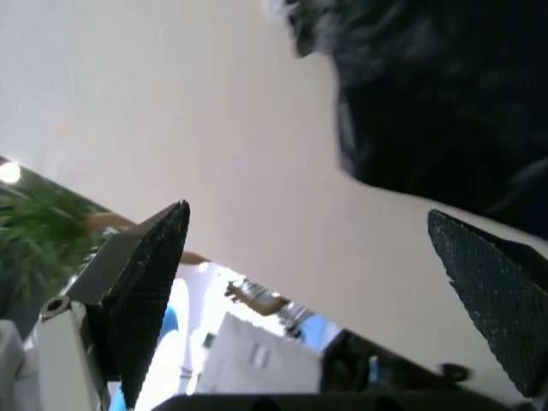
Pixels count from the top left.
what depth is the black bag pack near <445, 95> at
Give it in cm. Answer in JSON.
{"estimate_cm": 29.2}
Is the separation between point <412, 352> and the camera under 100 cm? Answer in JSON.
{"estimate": true}
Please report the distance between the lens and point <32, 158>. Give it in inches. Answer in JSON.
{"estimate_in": 33.0}
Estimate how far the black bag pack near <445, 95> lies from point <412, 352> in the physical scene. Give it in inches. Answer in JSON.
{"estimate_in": 21.5}
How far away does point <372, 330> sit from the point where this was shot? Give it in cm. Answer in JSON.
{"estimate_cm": 68.6}
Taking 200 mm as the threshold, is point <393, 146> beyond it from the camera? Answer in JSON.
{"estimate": true}
